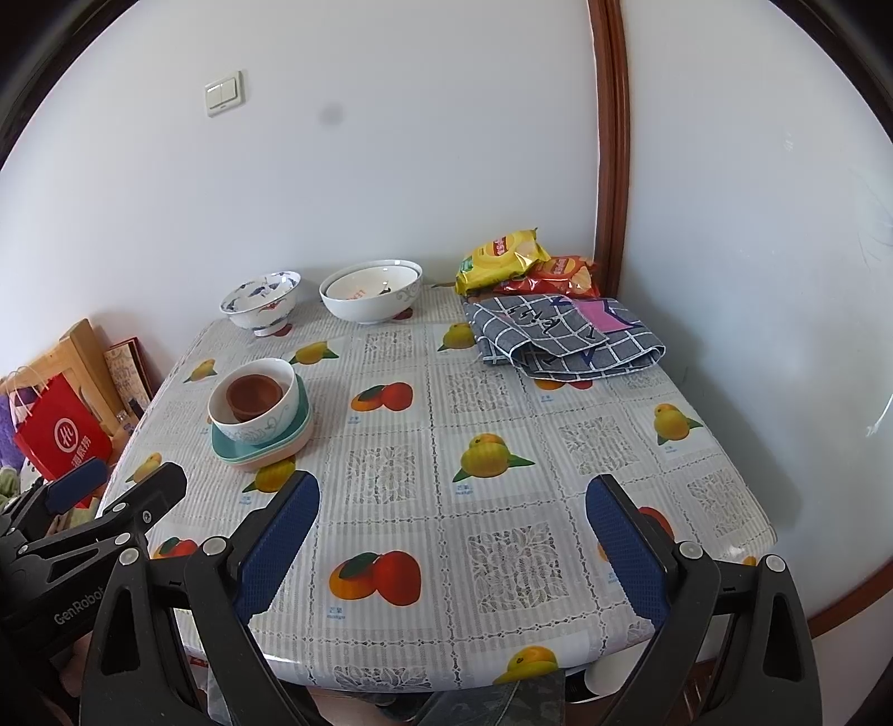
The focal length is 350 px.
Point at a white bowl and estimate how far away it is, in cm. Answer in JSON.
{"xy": [377, 303], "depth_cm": 55.3}
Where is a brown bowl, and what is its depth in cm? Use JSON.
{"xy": [252, 394], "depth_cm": 37.8}
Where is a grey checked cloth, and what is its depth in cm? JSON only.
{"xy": [550, 336], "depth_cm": 49.3}
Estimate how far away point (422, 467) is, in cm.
36.2
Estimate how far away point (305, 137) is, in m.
0.521
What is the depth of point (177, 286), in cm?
63.7
